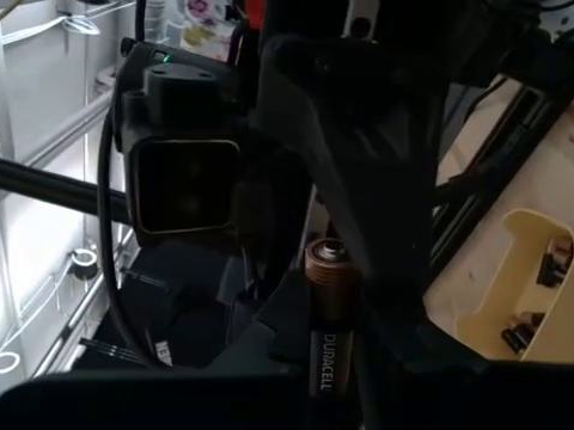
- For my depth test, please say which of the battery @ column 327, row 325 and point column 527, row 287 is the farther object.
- point column 527, row 287
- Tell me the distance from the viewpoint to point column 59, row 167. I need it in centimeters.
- 385.9 cm
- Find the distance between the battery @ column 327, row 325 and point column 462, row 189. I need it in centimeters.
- 46.2 cm
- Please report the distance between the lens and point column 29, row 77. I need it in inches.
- 126.4 in
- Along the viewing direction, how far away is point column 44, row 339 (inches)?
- 167.8 in
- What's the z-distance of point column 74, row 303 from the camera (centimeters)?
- 469.3 cm
